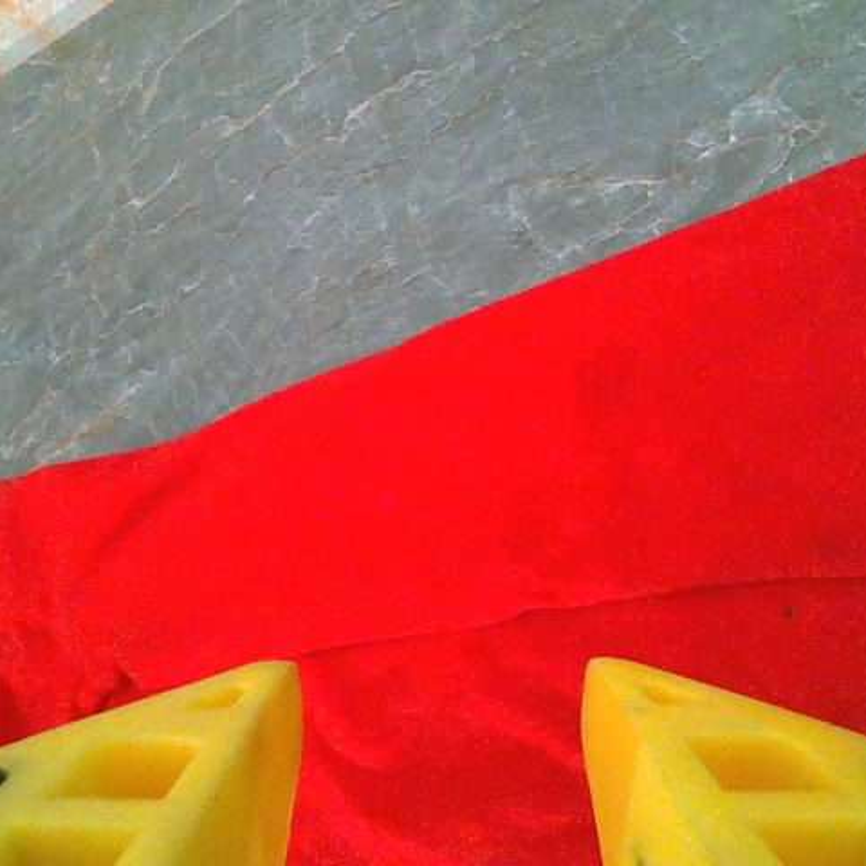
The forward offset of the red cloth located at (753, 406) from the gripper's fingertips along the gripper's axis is 8 centimetres.
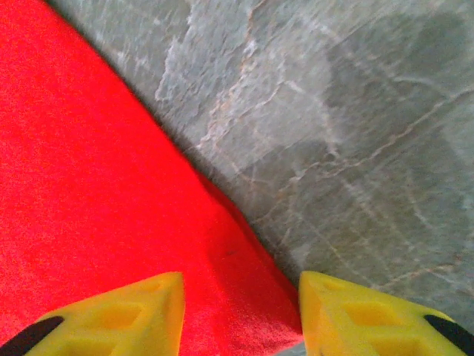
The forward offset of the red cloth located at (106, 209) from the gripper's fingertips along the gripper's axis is 3 centimetres.
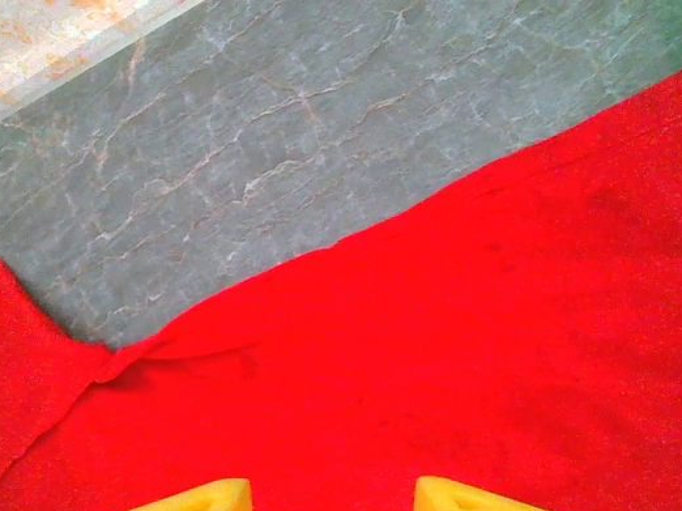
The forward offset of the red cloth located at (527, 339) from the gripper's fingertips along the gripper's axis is 13 centimetres.
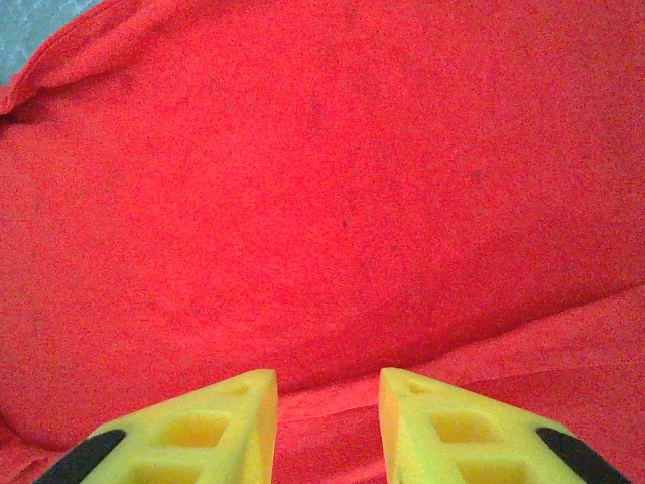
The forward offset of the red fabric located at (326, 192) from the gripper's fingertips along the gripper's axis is 12 centimetres.
